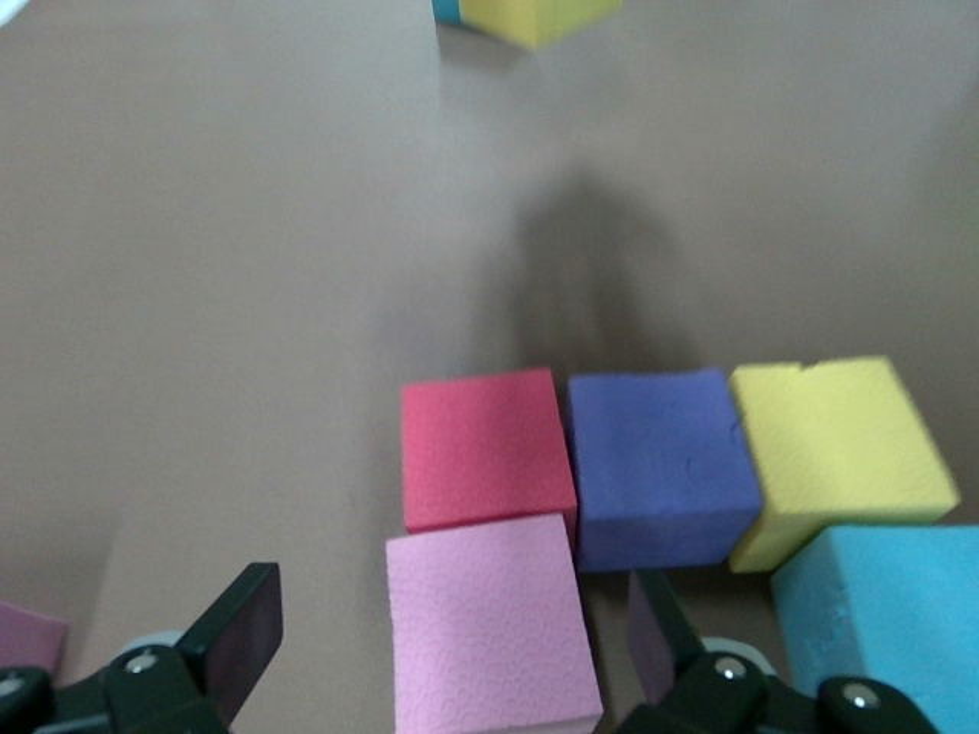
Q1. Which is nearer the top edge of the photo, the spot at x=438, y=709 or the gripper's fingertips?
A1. the gripper's fingertips

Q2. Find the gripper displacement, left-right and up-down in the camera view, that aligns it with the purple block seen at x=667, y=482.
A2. right by 7.0cm, up by 2.1cm

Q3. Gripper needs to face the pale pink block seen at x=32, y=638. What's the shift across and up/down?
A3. left by 16.9cm, down by 4.6cm

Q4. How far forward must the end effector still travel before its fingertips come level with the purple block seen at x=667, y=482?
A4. approx. 4.2cm

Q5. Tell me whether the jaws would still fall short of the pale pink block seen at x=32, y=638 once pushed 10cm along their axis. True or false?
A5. false

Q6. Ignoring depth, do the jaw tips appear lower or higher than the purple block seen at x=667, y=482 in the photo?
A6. lower

